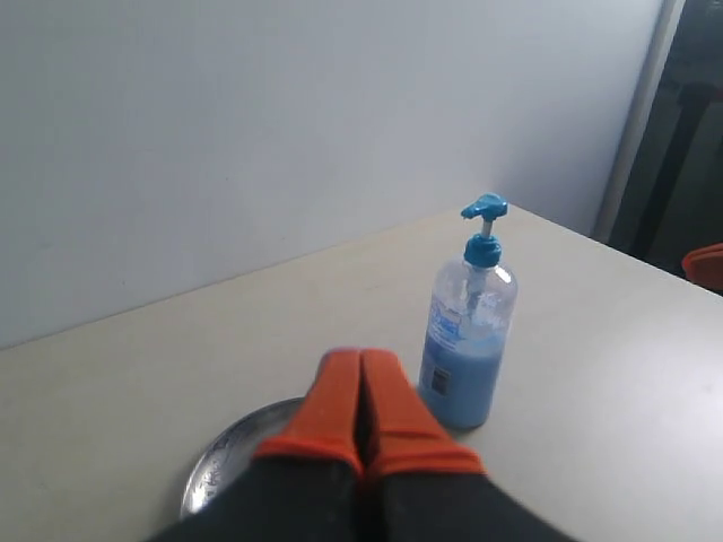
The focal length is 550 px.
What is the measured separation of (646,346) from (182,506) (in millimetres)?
614

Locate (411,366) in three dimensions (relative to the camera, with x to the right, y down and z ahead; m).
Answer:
(0.065, 0.150, 0.695)

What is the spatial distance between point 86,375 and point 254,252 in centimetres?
29.6

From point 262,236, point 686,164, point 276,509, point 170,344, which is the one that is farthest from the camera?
point 686,164

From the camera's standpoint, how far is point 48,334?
0.708 metres

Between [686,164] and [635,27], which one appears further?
[686,164]

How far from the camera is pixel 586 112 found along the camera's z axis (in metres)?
1.315

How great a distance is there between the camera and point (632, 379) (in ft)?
2.290

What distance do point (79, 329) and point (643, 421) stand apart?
69.2 cm

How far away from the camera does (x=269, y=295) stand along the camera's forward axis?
815 millimetres

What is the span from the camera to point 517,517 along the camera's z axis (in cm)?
6.5

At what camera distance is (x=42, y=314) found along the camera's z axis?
691 mm

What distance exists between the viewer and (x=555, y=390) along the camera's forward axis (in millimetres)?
673

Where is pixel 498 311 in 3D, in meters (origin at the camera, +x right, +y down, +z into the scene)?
(0.136, 0.064, 0.546)

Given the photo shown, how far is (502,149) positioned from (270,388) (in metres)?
0.746

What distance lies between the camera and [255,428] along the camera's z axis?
579 mm

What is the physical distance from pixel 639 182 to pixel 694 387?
116.6 cm

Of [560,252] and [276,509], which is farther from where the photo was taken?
[560,252]

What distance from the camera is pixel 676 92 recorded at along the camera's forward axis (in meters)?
1.586

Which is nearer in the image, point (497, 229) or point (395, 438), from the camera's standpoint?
point (395, 438)

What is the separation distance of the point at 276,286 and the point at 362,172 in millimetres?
245

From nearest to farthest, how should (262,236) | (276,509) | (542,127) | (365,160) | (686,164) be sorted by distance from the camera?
1. (276,509)
2. (262,236)
3. (365,160)
4. (542,127)
5. (686,164)

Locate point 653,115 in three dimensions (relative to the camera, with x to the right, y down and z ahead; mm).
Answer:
(823, -365, 1572)
